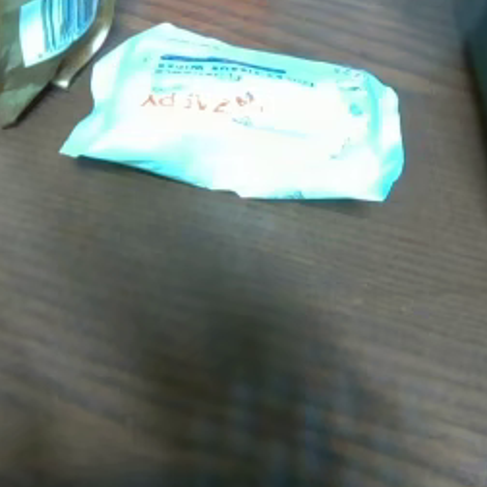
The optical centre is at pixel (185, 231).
Taking the camera as the origin, where is the light blue packet? Express it as x, y, z in inches along x right, y down, z forward.
Answer: (1.1, -1.6, 9.2)
